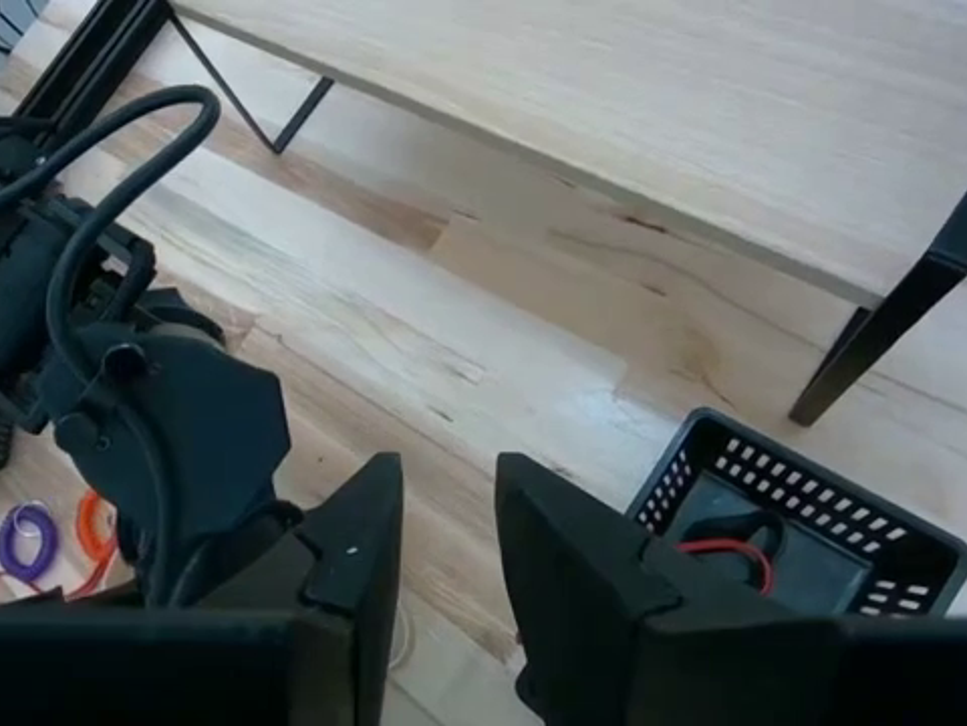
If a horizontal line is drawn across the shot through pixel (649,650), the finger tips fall above it.
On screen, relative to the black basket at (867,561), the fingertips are higher.
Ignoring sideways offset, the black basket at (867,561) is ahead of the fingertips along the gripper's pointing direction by 15 cm.
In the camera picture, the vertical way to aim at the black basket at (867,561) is down.
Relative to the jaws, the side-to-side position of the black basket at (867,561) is 21 cm to the right.
